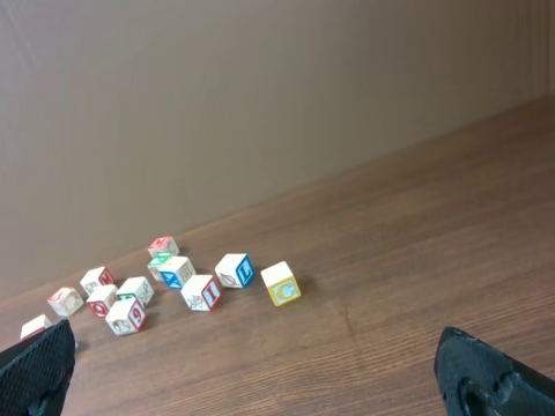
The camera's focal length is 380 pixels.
- the red-lettered cube at (101, 301) distance from fingertips: 0.445 m.
- gripper advance to level with the yellow-lettered cube at (278, 277): 0.249 m.
- the green-faced cube at (137, 289) depth along approach from the jaw tips: 0.316 m.
- the larger-looking cube at (234, 269) forward offset from the jaw tips along the approach axis: 0.292 m.
- the green-faced cube at (137, 289) lateral displacement relative to the gripper: Left 0.152 m.
